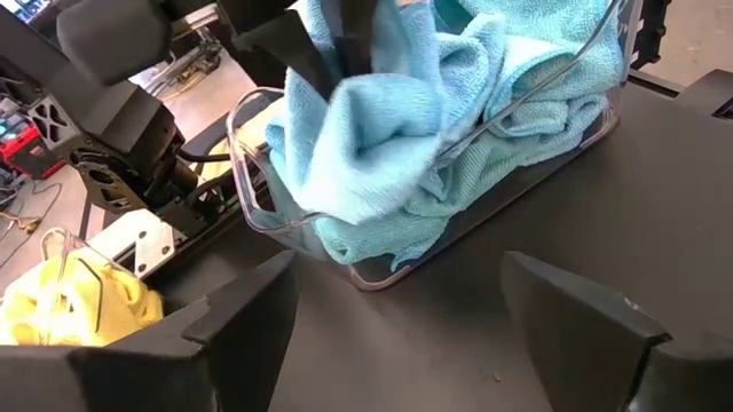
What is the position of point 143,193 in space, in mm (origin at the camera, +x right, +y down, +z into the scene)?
(-201, -14, 328)

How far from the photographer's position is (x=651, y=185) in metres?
0.226

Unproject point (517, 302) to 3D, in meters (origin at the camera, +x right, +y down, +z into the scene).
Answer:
(0.039, 0.025, 0.098)

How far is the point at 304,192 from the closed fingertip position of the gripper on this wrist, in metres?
0.101

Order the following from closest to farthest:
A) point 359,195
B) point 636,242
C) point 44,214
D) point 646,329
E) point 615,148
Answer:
point 646,329
point 359,195
point 636,242
point 615,148
point 44,214

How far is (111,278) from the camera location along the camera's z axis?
12.49 inches

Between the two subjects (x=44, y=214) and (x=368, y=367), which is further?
(x=44, y=214)

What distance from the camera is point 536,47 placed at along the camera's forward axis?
0.214 meters

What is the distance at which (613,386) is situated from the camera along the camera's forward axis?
0.065 metres

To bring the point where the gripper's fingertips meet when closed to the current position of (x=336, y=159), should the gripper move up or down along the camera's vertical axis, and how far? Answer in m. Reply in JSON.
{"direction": "up", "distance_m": 0.043}

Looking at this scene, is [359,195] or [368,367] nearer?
[359,195]

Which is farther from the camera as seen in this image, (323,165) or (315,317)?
(315,317)

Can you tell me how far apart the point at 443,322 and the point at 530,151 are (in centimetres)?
12.9

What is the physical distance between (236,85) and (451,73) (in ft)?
9.312

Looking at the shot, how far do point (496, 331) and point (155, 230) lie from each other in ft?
1.209

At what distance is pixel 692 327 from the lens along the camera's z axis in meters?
0.179

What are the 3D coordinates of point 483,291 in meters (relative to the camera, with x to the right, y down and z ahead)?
(0.072, 0.052, 0.234)

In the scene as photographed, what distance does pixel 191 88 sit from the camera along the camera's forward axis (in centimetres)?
311.2

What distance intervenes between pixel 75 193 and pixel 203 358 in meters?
3.660

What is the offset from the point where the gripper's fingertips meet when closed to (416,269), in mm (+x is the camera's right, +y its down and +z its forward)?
(23, 24, 155)

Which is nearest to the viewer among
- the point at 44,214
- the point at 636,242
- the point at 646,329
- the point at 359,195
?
the point at 646,329

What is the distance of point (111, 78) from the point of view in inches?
5.86

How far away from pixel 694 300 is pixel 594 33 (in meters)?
0.156

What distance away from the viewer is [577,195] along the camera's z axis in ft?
0.798

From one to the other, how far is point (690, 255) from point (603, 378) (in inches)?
7.17

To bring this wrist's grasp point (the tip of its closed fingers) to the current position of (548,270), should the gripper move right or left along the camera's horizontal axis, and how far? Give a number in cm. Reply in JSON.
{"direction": "right", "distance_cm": 3.3}

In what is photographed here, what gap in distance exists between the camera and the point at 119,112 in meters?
0.294
